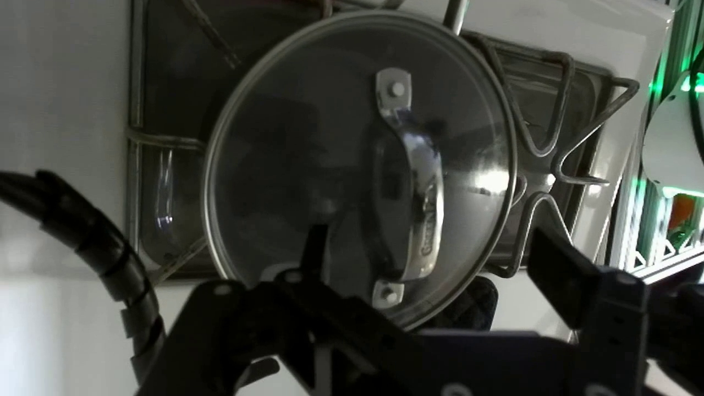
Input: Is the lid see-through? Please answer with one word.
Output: Yes
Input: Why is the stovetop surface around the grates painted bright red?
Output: The stovetop surface around the grates is not bright red; it is white.
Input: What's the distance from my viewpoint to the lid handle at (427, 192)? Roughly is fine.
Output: ~169 mm
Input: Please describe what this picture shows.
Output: The picture shows a pan with a clear lid and a metal handle resting on a stovetop with metal grates, with black gripper parts and a spiral-wrapped cable in the foreground.
